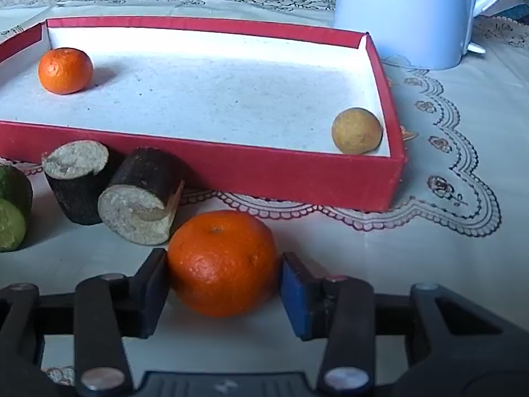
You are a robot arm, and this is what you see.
In a mirrored copy of this image, which would be further left, the tan round fruit at (356, 132) or the orange at (223, 255)?
(A) the orange
(B) the tan round fruit
=> B
Told to pick the object farther left in the photo, which should the robot choose: the orange at (223, 255) or the tan round fruit at (356, 132)?
(A) the tan round fruit
(B) the orange
=> B
